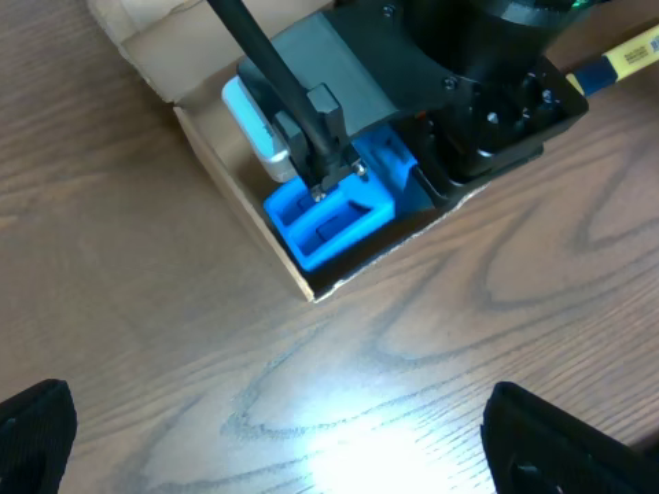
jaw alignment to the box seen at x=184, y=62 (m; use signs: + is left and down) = (0.05, -0.06)
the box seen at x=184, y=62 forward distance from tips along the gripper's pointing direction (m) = 0.21
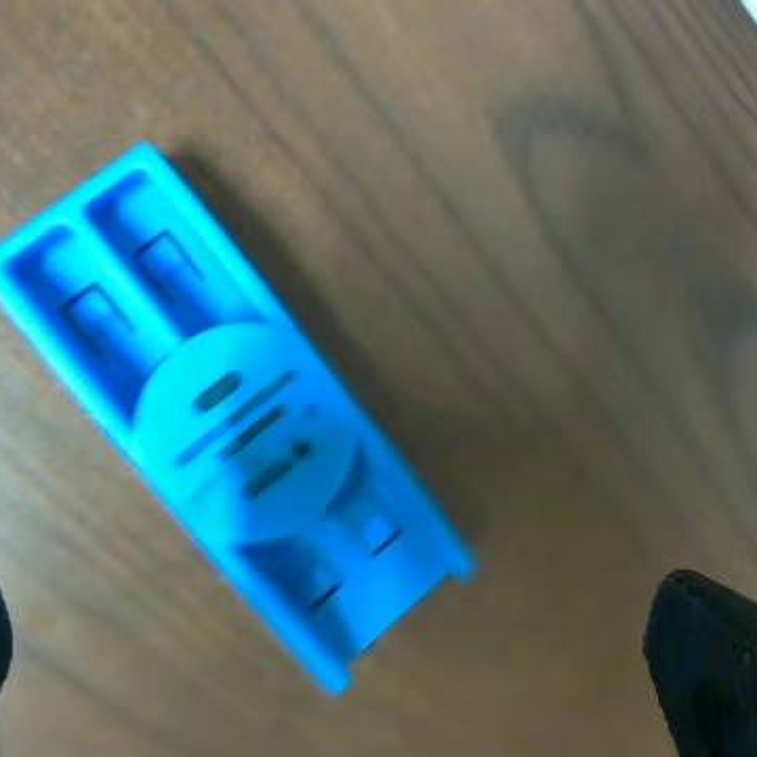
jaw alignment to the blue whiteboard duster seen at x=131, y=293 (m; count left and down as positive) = (0.05, -0.02)
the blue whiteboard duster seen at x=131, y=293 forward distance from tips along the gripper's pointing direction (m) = 0.08
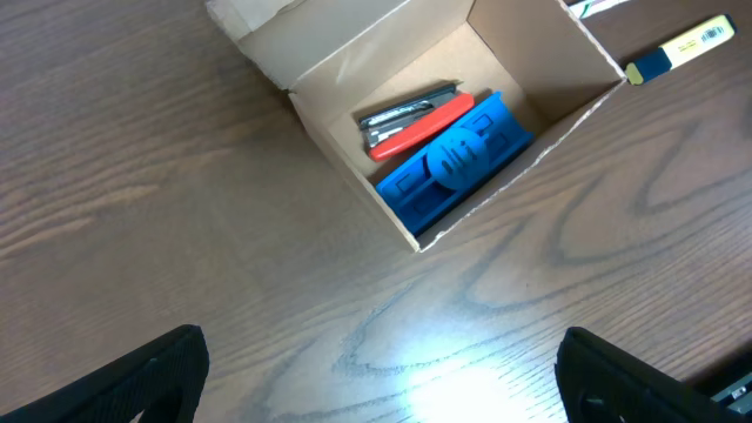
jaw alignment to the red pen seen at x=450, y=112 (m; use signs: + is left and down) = (-0.06, 0.00)
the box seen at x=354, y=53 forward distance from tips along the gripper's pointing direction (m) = 0.22
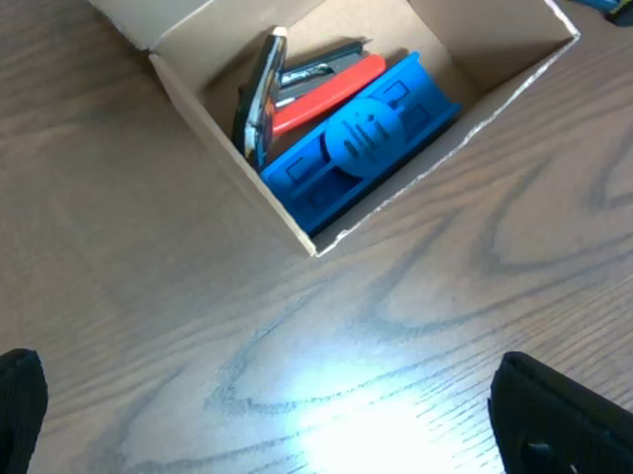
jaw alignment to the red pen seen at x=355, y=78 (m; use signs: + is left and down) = (-0.06, 0.00)
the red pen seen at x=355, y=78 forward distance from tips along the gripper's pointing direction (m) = 0.27
